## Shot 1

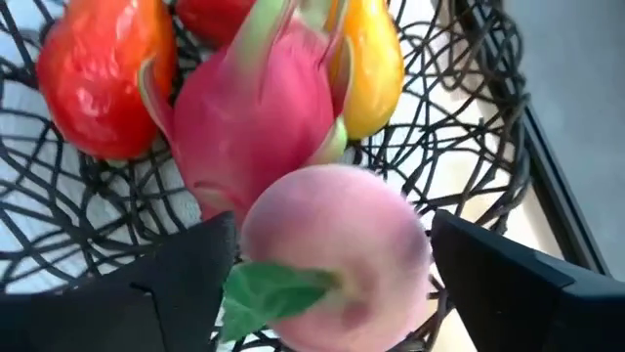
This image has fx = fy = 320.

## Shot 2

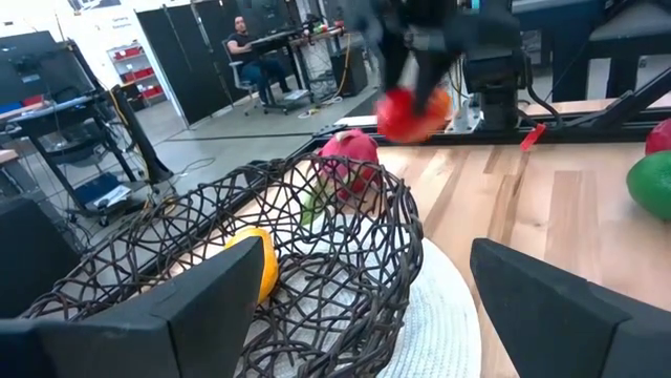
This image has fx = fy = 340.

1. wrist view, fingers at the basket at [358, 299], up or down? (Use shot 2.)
down
